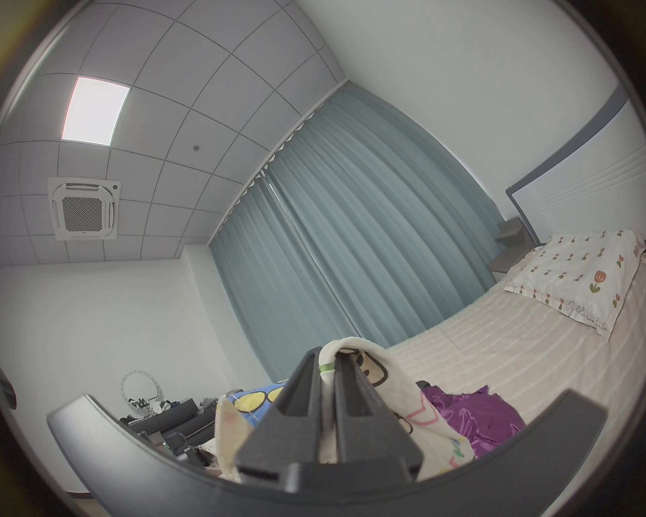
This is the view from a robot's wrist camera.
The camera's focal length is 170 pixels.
In terms of depth, which comes first from the camera: the point at [233, 373] or the point at [394, 276]?
The point at [394, 276].

Of the point at [363, 117] and the point at [213, 244], which lies nearer to the camera?
The point at [363, 117].

What's the camera's distance to the point at [409, 195]?
4.5 feet.

